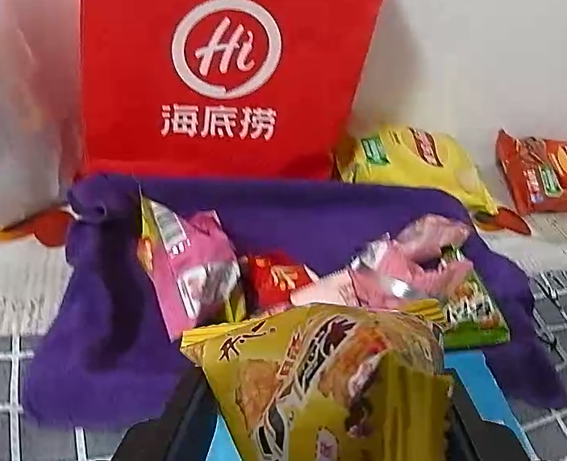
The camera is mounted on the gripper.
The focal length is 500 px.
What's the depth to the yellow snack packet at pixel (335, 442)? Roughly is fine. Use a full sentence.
Looking through the camera, the yellow snack packet at pixel (335, 442) is about 81 millimeters away.
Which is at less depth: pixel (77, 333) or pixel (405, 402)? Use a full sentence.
Out of pixel (77, 333) and pixel (405, 402), closest to the camera is pixel (405, 402).
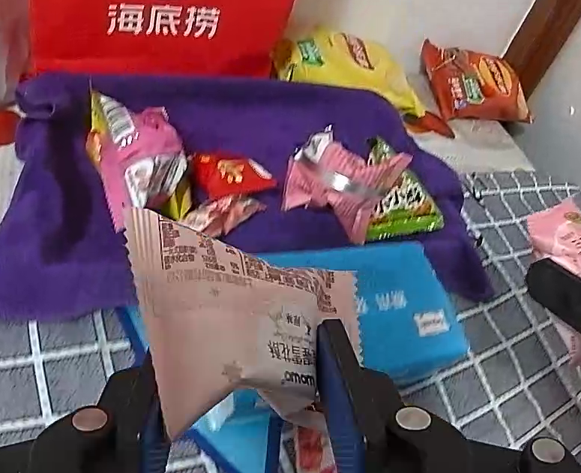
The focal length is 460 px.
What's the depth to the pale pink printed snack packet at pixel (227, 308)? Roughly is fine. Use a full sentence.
Looking through the camera, the pale pink printed snack packet at pixel (227, 308) is about 99 millimeters away.
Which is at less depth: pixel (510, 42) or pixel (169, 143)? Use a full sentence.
Out of pixel (510, 42) and pixel (169, 143), closest to the camera is pixel (169, 143).
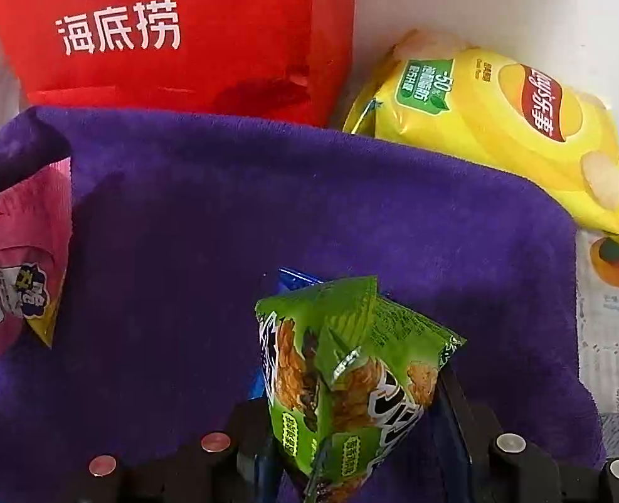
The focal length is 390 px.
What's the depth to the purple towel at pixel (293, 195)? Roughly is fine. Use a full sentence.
Looking through the camera, the purple towel at pixel (293, 195) is about 192 millimeters away.
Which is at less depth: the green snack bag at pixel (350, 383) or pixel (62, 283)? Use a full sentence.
Out of the green snack bag at pixel (350, 383) and pixel (62, 283), closest to the camera is the green snack bag at pixel (350, 383).
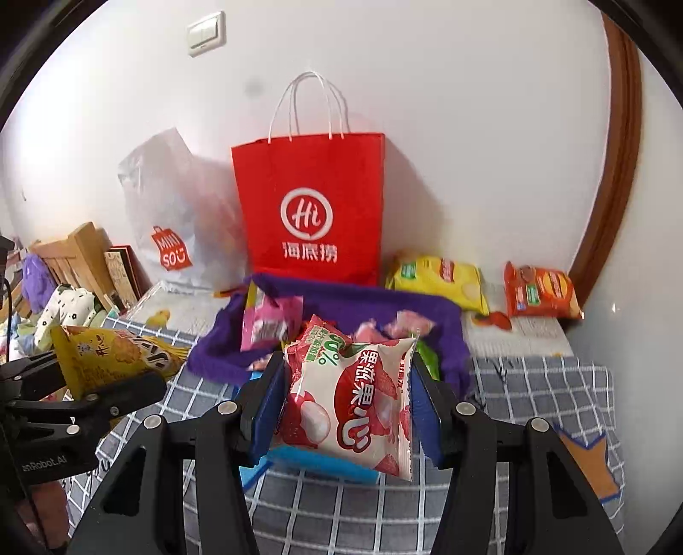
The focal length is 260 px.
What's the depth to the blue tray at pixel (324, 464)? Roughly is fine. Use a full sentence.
Looking through the camera, the blue tray at pixel (324, 464) is about 196 millimeters away.
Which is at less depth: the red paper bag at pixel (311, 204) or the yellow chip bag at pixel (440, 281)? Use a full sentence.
Out of the red paper bag at pixel (311, 204) and the yellow chip bag at pixel (440, 281), closest to the camera is the red paper bag.
